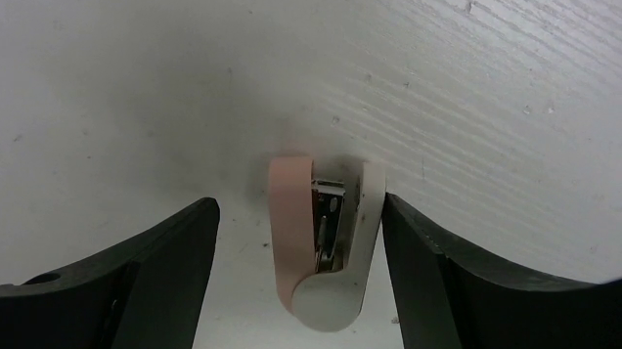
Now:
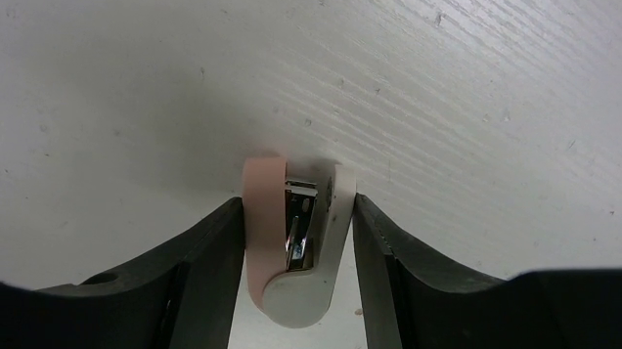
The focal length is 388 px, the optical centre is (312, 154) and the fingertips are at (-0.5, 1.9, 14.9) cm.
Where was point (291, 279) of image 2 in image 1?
[321, 281]
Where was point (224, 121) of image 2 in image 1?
[250, 121]
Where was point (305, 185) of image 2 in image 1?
[333, 185]
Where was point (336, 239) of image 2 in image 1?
[366, 240]
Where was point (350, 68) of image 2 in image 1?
[377, 63]
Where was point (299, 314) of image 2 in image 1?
[330, 318]
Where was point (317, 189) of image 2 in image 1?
[345, 188]
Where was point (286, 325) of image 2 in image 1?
[316, 328]
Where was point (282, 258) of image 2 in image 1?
[310, 260]
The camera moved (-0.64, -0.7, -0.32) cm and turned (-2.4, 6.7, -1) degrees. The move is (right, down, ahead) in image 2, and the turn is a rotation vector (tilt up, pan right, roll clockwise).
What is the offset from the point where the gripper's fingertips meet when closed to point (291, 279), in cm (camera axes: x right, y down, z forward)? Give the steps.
Same point in image 1: (321, 281)
Lens distortion: small
With the camera's turn undone = (321, 281) rotated by (2.4, -6.7, 1) degrees = (274, 263)
Shift in x = 274 − 291 = -17 px
Pixels from centre = 274 − 312 = -38 px
Depth = (focal length × move right − pixels from centre × move ahead) / shift = (388 × (-0.64) − (-38) × (-0.32)) / (-17) = (-248.32 − 12.16) / (-17) = -260.48 / (-17) = 15.3 cm
Right of the camera = (x − centre x) × depth / focal length = (291 − 312) × 15.3 / 388 = -0.8 cm
Down from the camera = (y − centre y) × depth / focal length = (279 − 154) × 15.3 / 388 = 4.9 cm
Offset = (right, down, depth) − fingertips = (-0.8, 4.9, 15.3) − (-0.5, 1.9, 14.9) = (-0.3, 3.0, 0.4) cm
If I closed now, would that point be between the fingertips? no
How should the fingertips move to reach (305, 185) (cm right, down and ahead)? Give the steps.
Same point in image 1: (333, 185)
Lens distortion: small
With the camera's turn undone = (333, 185) rotated by (2.4, -6.7, 1) degrees = (287, 169)
Shift in x = 287 − 305 = -18 px
Pixels from centre = 287 − 312 = -25 px
Depth = (focal length × move right − pixels from centre × move ahead) / shift = (388 × (-0.64) − (-25) × (-0.32)) / (-18) = (-248.32 − 8) / (-18) = -256.32 / (-18) = 14.2 cm
Right of the camera = (x − centre x) × depth / focal length = (305 − 312) × 14.2 / 388 = -0.3 cm
Down from the camera = (y − centre y) × depth / focal length = (185 − 154) × 14.2 / 388 = 1.1 cm
Offset = (right, down, depth) − fingertips = (-0.3, 1.1, 14.2) − (-0.5, 1.9, 14.9) = (0.2, -0.8, -0.7) cm
If I closed now, would that point be between the fingertips? maybe
